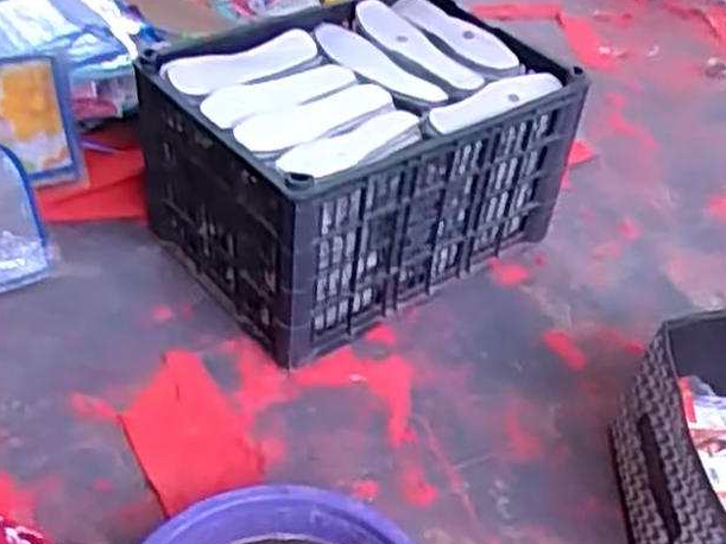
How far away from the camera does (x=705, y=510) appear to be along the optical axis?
84.4 cm

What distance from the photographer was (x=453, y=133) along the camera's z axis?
1.111 m

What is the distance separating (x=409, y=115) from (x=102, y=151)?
1.949ft

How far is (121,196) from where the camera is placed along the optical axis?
4.630 ft

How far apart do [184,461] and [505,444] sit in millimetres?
385

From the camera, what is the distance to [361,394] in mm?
1135

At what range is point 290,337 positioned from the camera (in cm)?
114.5

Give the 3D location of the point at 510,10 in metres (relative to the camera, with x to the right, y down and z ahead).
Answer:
(0.323, -0.573, 2.008)

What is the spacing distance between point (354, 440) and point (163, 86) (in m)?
0.496

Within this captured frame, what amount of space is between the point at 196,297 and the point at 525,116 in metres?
0.501

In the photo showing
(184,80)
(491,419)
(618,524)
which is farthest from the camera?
(184,80)

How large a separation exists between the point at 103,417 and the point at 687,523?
0.661 meters

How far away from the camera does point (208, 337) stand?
1202mm

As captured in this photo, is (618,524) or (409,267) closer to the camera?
(618,524)

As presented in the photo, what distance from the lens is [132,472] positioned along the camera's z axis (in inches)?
42.20

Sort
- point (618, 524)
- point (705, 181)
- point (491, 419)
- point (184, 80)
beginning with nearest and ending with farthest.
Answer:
point (618, 524), point (491, 419), point (184, 80), point (705, 181)

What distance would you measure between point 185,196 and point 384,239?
286mm

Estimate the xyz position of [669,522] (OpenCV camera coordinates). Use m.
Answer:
(0.310, 0.253, 0.916)

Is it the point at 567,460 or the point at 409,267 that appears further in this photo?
the point at 409,267

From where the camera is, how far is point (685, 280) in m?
1.340

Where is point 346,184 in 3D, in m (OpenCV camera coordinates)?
(-0.019, -0.098, 1.040)

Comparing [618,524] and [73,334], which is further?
[73,334]

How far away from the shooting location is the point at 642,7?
200.2cm
